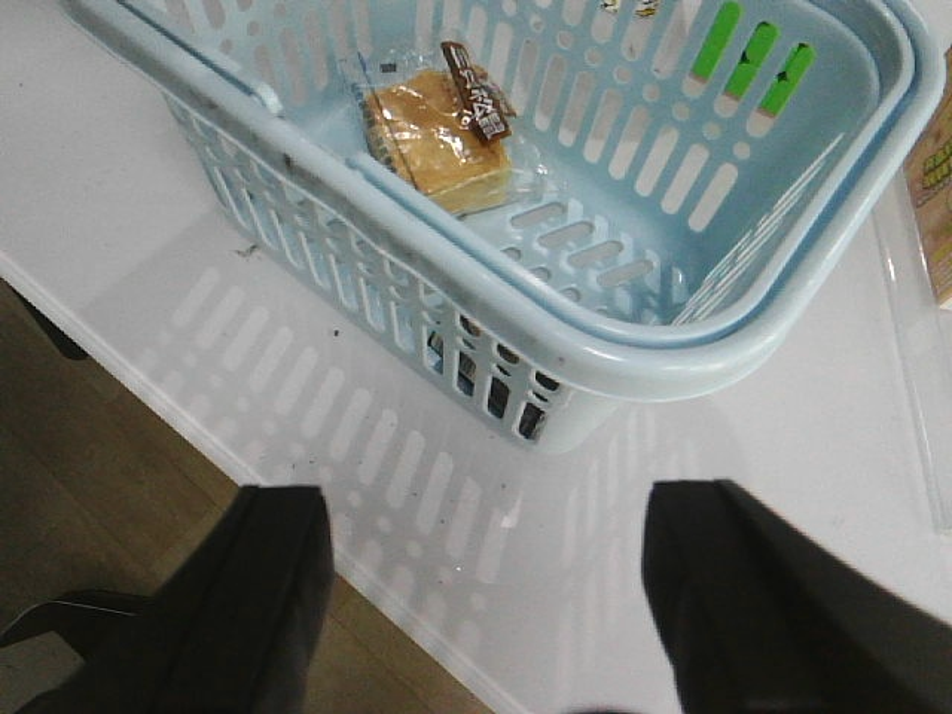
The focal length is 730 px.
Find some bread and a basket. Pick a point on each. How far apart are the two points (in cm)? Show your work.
Bread: at (418, 134), depth ≈ 41.1 cm
Basket: at (716, 159), depth ≈ 38.8 cm
Offset in the image plane ≈ 16.0 cm
Depth offset = 41.1 - 38.8 = 2.3 cm
Straight-line distance = √(offset in the image plane² + depth offset²) = √(16.0² + 2.3²) = 16.2 cm
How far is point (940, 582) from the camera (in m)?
0.38
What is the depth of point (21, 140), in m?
0.45
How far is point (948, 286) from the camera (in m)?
0.44
